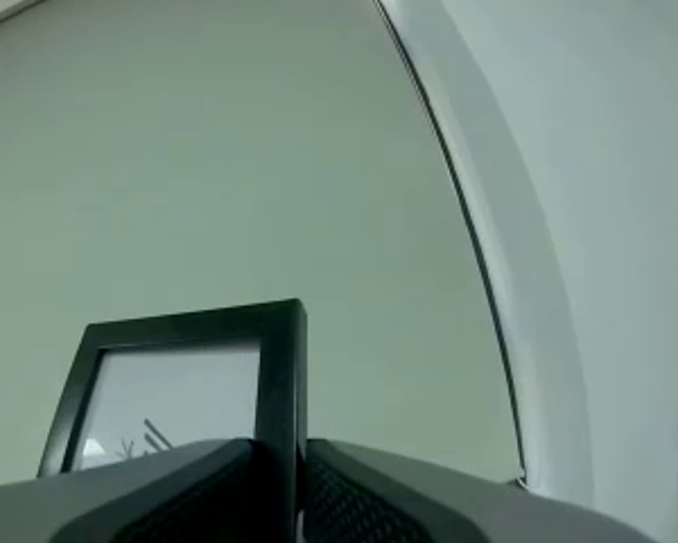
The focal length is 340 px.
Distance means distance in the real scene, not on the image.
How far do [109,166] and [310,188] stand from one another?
0.53 m

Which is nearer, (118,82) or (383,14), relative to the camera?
(118,82)

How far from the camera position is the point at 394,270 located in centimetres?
76.0

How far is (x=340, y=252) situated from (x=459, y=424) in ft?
1.53

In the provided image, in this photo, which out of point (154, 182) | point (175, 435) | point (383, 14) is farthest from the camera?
point (383, 14)

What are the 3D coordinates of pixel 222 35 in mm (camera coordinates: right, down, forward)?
(-319, -701, 840)

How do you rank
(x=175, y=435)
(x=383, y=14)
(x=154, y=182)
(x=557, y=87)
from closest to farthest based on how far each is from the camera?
1. (x=175, y=435)
2. (x=557, y=87)
3. (x=154, y=182)
4. (x=383, y=14)

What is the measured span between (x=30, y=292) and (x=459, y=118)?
1155 millimetres

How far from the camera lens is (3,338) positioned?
2.012 feet

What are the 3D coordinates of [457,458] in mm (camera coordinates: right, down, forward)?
(275, 412, 702)

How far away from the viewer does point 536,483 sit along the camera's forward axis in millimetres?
684

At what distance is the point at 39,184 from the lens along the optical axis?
0.70 meters

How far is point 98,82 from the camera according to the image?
2.538 ft

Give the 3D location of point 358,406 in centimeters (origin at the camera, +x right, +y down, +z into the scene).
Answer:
(4.6, 28.4, 69.7)

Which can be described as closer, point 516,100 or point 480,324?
point 516,100

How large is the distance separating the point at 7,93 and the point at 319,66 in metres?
1.05

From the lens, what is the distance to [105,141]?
29.20 inches

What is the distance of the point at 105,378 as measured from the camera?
0.12 metres

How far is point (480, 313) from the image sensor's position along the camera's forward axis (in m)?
0.77

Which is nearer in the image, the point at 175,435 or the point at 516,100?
the point at 175,435

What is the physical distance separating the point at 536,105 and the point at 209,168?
74.9 centimetres

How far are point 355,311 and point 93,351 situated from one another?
24.71 inches

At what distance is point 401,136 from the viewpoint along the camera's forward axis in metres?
0.83
